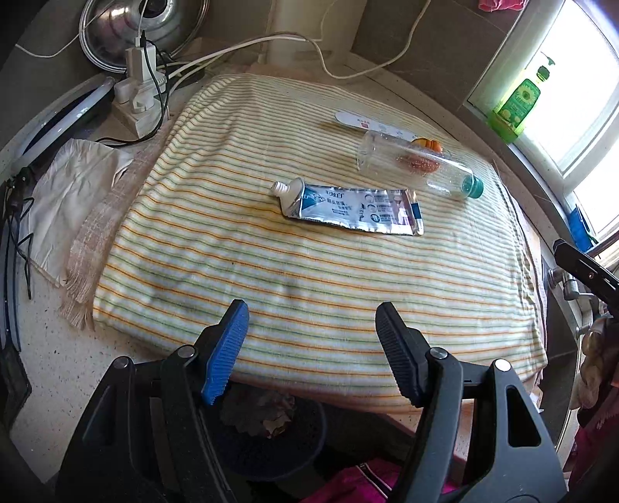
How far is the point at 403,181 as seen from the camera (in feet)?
0.931

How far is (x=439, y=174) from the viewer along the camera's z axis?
29.2 cm

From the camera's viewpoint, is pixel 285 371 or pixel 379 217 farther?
pixel 379 217

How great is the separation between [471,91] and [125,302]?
69.2 cm

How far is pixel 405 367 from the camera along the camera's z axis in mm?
69

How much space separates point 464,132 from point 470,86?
122mm

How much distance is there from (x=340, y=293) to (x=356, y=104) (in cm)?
33.7

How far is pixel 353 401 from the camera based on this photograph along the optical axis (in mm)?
151

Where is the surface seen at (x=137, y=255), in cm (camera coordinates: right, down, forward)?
(-13.9, 0.8, 15.6)

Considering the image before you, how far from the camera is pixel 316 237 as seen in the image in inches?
8.41

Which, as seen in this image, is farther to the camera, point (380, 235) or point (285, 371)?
point (380, 235)

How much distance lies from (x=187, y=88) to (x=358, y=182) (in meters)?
0.344

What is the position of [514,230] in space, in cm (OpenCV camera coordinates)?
(37.1, -2.8, 31.3)

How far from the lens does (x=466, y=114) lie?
416mm

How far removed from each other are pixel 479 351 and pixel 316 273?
0.626 ft

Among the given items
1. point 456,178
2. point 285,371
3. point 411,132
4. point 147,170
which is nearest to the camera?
point 285,371

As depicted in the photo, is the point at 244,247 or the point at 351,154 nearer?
the point at 244,247

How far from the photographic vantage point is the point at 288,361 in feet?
0.510

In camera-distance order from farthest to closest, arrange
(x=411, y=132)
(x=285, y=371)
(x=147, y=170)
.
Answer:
(x=411, y=132), (x=147, y=170), (x=285, y=371)

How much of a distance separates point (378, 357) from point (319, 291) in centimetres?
7.3

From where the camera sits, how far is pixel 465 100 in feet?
1.312

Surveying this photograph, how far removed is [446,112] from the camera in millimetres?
437

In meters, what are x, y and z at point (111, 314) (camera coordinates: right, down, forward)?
(-0.150, 0.052, 0.128)
